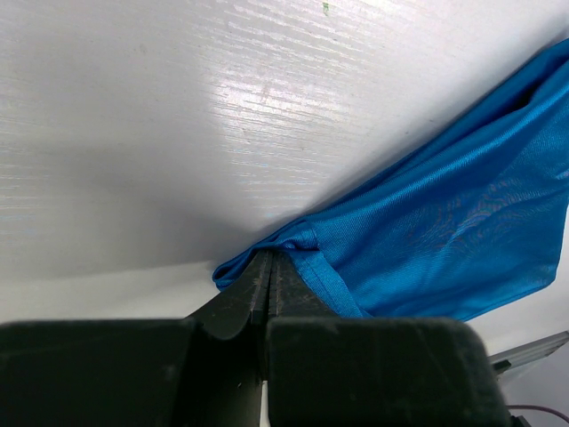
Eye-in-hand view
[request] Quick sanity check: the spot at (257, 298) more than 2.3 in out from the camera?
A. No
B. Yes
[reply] B. Yes
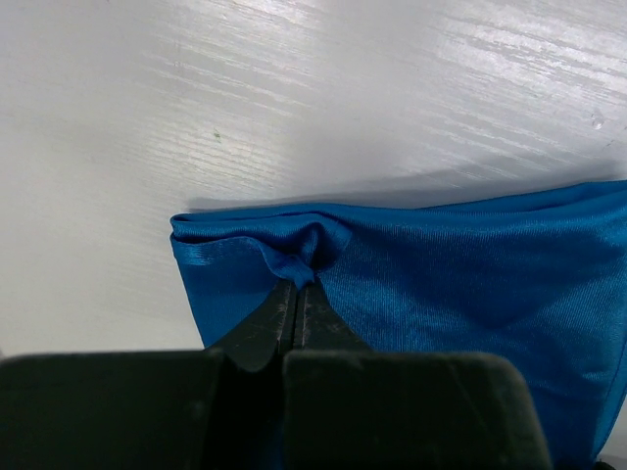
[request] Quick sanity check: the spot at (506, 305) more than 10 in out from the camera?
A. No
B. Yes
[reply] A. No
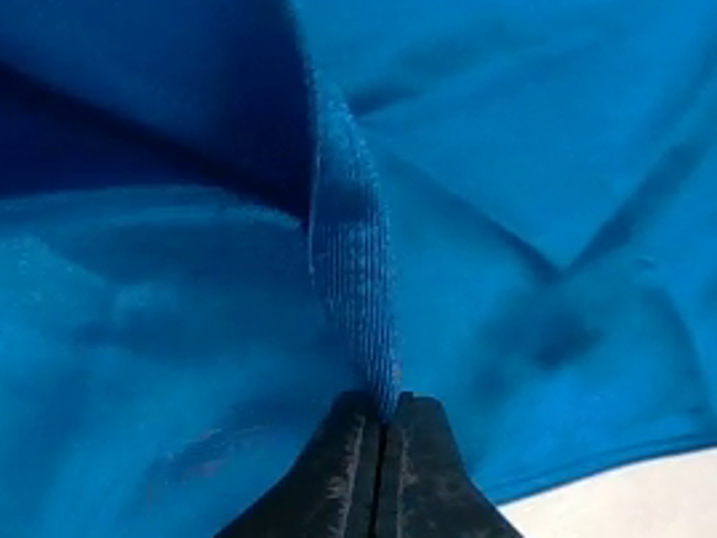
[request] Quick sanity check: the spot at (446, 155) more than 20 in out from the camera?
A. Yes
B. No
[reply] B. No
